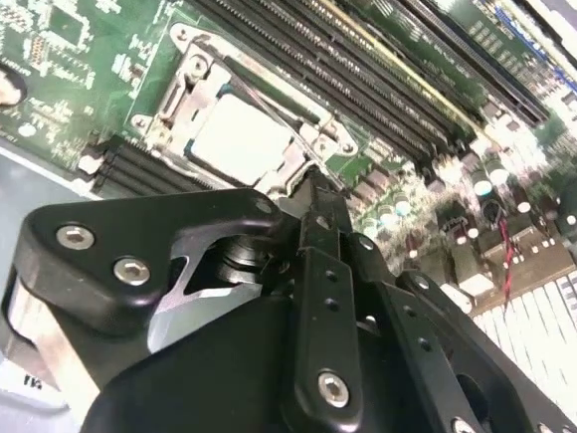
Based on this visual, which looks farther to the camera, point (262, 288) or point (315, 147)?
point (315, 147)

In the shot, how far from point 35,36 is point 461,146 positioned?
0.202 metres

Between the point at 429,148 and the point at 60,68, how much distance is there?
0.184m

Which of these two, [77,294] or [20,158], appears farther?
[20,158]

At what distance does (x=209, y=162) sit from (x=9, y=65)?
0.353 ft

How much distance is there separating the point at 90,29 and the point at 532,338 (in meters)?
0.255

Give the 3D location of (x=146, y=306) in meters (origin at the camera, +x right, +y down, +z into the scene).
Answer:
(-0.024, 0.015, 0.068)

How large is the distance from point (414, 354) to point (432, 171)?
0.130 m

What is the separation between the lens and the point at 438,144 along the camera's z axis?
0.187 m

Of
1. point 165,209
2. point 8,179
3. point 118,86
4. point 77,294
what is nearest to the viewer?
point 77,294

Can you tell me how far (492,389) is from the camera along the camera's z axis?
8.7 centimetres

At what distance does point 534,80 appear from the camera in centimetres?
16.5

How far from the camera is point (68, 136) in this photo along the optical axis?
0.722ft

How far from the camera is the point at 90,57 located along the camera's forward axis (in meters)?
0.185

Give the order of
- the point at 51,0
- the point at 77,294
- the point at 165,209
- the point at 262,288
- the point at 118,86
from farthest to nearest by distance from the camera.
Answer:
the point at 118,86 → the point at 51,0 → the point at 262,288 → the point at 165,209 → the point at 77,294

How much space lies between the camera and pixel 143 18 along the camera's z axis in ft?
0.556

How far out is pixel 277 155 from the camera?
7.94 inches

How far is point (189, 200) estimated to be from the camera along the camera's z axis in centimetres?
9.6

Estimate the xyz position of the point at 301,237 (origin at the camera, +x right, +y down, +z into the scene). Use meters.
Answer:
(0.004, 0.006, 0.108)

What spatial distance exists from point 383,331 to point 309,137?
12.3 cm

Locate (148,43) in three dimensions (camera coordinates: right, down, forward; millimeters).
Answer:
(-63, -78, 177)

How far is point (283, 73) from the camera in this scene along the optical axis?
17.8cm
